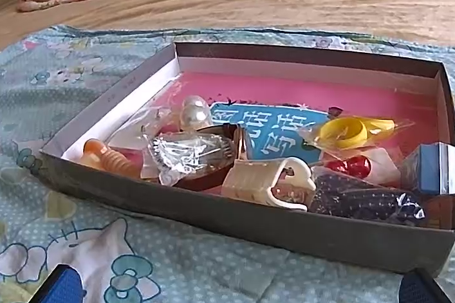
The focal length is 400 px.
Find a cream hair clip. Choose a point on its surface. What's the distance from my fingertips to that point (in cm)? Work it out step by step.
Where the fingertips would meet: pixel (243, 270), depth ≈ 12.9 cm
Cream hair clip: pixel (277, 184), depth ≈ 23.2 cm
Ahead = object depth − fingertip depth = 23.2 − 12.9 = 10.3 cm
Right of the fingertips ≈ 2.0 cm
Down from the fingertips ≈ -2.3 cm
Distance = √(ahead² + right² + down²) = √(10.3² + 2.0² + (-2.3)²) = 10.7 cm
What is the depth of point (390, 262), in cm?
21.0
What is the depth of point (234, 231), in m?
0.246
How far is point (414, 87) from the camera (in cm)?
36.1
